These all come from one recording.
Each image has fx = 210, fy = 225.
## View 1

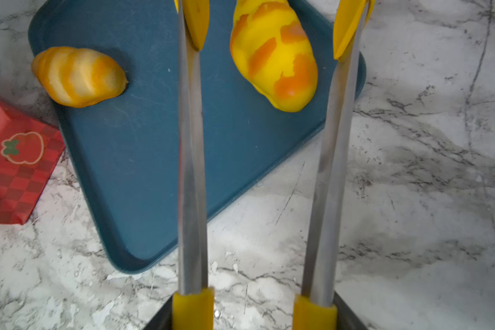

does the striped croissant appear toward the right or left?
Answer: Left
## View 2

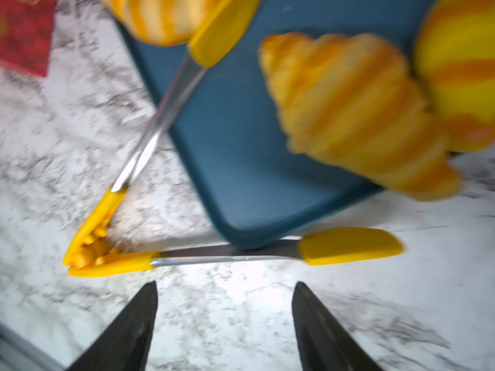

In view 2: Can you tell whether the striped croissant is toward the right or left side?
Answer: Right
